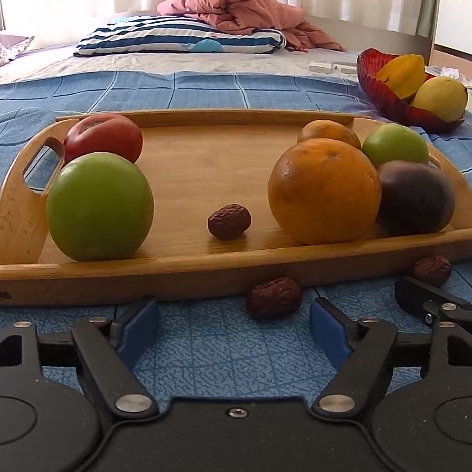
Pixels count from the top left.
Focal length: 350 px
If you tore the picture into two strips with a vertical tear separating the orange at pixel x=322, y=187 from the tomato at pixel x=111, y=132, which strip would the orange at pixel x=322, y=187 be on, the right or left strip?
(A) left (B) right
B
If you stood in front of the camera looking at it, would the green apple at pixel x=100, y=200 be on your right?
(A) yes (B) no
A
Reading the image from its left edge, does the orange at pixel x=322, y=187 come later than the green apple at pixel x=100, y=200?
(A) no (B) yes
B
